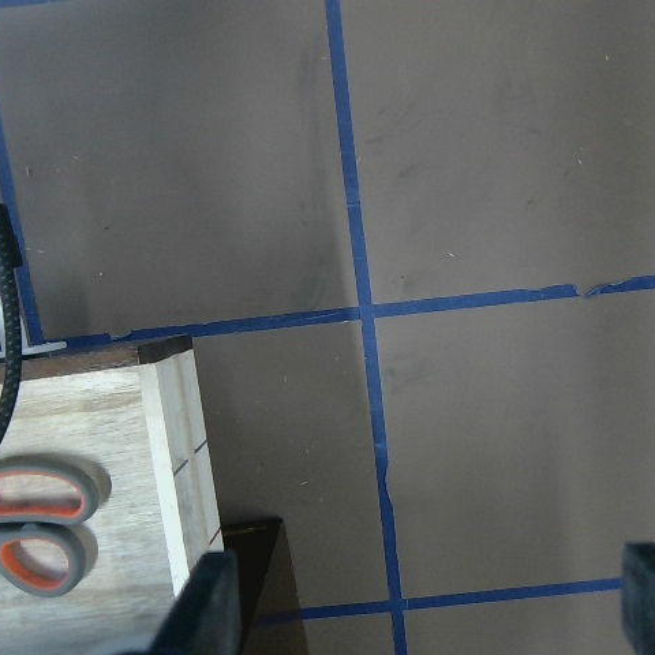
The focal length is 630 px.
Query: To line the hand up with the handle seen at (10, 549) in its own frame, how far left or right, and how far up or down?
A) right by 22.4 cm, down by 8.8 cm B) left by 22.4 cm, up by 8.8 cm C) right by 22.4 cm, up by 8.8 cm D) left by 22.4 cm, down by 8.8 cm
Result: D) left by 22.4 cm, down by 8.8 cm
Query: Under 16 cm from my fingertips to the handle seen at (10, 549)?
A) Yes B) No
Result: B) No
